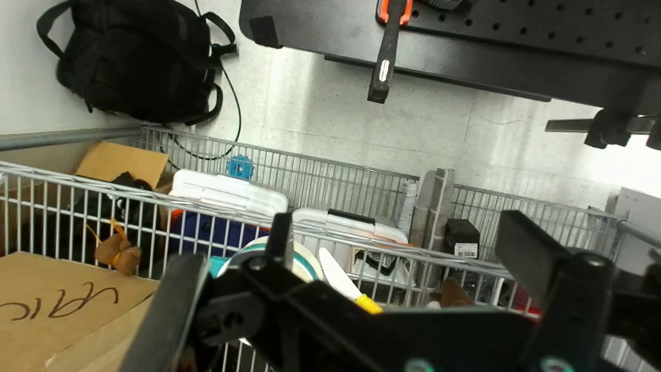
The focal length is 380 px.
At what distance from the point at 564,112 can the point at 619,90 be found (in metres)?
0.829

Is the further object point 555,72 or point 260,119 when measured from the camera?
point 260,119

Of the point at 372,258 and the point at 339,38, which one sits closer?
the point at 339,38

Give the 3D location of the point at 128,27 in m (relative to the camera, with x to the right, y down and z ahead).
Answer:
(-0.445, -0.351, 0.838)

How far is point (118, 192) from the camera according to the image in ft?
1.647

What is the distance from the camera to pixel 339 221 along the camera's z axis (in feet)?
2.965

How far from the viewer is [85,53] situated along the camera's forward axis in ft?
2.752

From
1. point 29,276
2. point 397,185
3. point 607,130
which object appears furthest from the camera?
point 397,185

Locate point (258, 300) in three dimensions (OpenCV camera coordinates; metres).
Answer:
(-0.020, 0.032, 0.107)

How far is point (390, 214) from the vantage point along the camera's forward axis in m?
1.097

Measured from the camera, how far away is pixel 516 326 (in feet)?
0.297

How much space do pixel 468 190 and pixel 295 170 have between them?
0.502m

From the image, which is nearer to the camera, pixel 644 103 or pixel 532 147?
pixel 644 103

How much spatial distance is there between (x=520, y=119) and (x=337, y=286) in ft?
2.917

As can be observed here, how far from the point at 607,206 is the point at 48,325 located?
1305 mm

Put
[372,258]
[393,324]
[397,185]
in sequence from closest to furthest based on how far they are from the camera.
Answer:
[393,324] → [372,258] → [397,185]

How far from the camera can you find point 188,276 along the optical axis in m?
0.105

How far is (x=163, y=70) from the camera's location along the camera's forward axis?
981 millimetres

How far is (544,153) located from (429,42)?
0.900 metres

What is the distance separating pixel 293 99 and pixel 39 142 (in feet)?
2.153

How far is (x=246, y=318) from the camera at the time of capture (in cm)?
11.6

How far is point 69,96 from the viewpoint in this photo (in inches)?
36.63

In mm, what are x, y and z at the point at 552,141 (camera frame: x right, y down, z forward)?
(645, -128, 1099)
